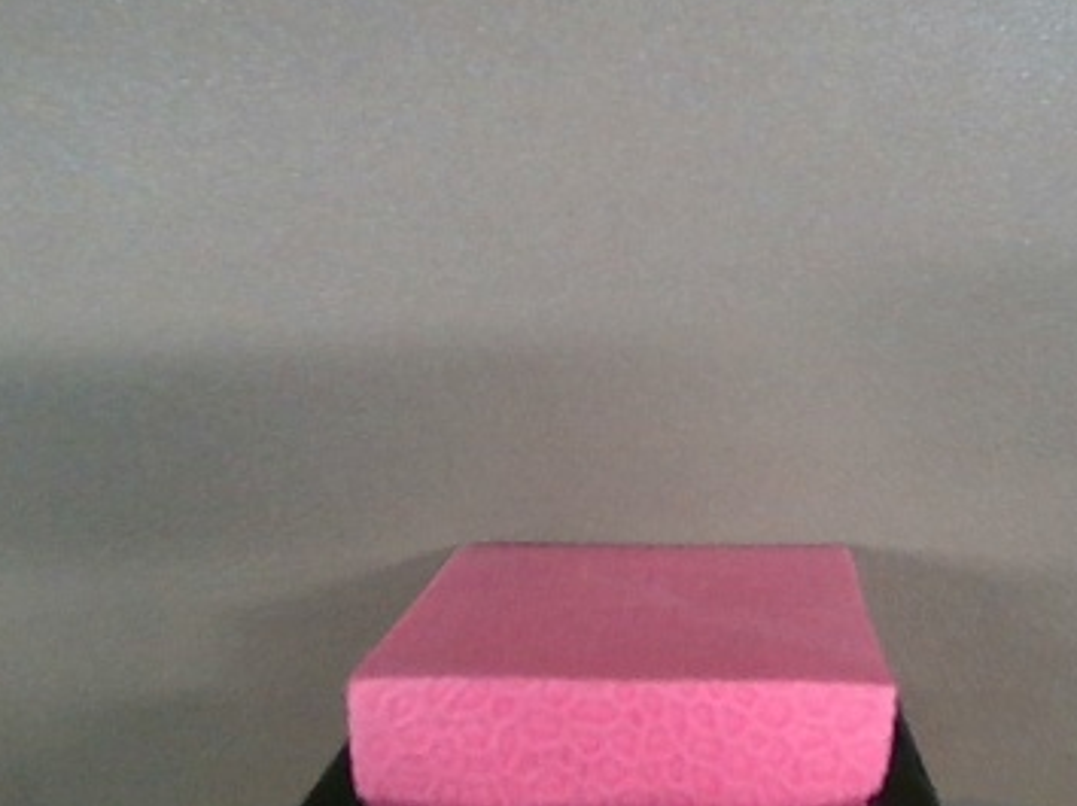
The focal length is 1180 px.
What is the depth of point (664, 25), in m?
0.170
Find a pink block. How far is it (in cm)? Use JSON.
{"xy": [625, 746], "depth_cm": 12.6}
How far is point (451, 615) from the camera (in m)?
0.147
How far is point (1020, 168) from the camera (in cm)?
17.3
